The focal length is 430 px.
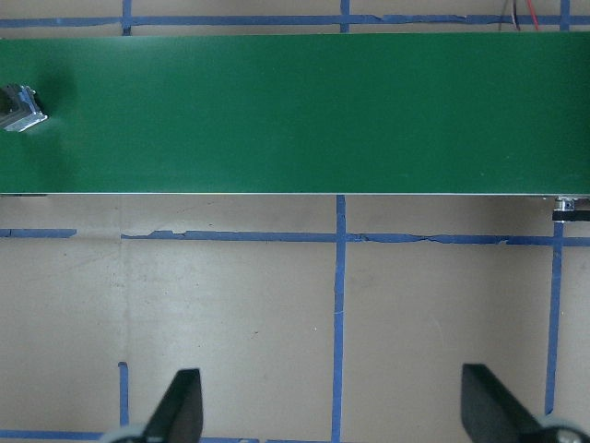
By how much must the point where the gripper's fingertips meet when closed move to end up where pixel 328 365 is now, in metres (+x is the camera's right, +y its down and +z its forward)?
(0.021, 0.106, 0.322)

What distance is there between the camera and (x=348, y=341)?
479 millimetres

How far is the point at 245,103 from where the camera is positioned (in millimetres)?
400

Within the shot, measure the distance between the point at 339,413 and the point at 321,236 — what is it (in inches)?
7.95

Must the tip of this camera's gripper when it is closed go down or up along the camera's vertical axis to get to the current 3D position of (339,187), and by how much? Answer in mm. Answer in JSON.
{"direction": "up", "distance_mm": 89}

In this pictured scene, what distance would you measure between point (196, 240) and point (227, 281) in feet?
0.188

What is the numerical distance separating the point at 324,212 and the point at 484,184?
0.545ft

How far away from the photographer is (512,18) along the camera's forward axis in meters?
0.454

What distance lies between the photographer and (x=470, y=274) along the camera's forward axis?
0.470m

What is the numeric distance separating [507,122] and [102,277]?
1.490ft

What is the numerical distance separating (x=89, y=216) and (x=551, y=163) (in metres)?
0.481

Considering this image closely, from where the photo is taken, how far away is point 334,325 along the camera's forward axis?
0.479 metres

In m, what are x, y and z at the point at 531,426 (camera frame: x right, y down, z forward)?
(0.060, 0.054, 0.110)

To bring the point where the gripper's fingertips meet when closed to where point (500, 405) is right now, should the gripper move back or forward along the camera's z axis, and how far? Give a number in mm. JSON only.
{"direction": "back", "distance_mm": 42}

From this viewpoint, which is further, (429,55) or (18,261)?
(18,261)

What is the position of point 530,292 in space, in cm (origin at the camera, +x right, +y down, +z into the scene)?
(25.3, 8.1, 46.8)

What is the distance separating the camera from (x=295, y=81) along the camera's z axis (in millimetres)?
397

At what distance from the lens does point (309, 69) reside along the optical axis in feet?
1.300

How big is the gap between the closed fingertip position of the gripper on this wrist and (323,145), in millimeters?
271

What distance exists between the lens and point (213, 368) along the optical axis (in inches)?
19.18

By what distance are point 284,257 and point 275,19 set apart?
26.1cm

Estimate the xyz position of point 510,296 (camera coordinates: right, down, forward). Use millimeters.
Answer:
(231, 86, 469)

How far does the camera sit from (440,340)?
0.475 m

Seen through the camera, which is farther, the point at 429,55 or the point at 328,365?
the point at 328,365
